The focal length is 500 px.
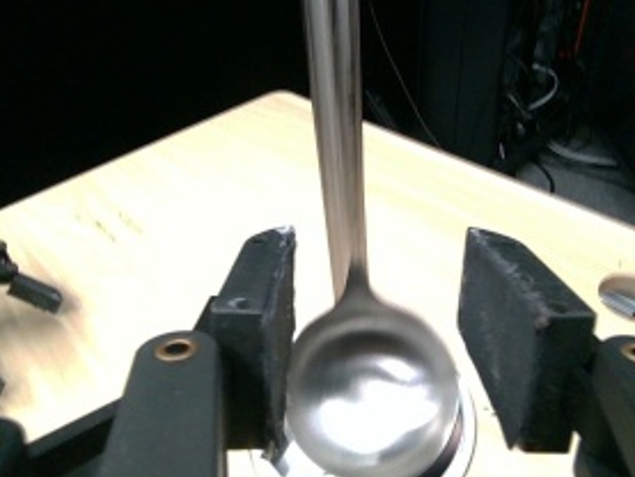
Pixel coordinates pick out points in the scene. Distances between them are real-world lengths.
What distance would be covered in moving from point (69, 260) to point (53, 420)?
178 mm

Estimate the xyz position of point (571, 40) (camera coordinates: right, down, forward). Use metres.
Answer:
(0.862, -0.672, 1.645)

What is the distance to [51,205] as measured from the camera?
56.4cm

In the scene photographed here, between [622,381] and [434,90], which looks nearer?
[622,381]

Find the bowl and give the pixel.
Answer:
[372, 393]

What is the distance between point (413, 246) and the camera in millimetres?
443

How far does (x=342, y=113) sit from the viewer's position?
7.51 inches

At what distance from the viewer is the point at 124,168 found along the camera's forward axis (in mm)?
607

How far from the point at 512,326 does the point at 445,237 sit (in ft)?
1.247

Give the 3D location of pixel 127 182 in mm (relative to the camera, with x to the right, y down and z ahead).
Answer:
(-220, -65, 581)

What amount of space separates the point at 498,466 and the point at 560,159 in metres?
1.725

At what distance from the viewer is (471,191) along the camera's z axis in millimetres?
495

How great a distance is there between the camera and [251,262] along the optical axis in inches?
3.32

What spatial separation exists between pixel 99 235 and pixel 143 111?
0.837 m

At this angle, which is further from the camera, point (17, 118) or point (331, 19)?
point (17, 118)

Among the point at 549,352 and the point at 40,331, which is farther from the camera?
the point at 40,331

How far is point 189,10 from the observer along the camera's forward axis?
1233 mm

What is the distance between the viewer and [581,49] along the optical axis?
1.673m
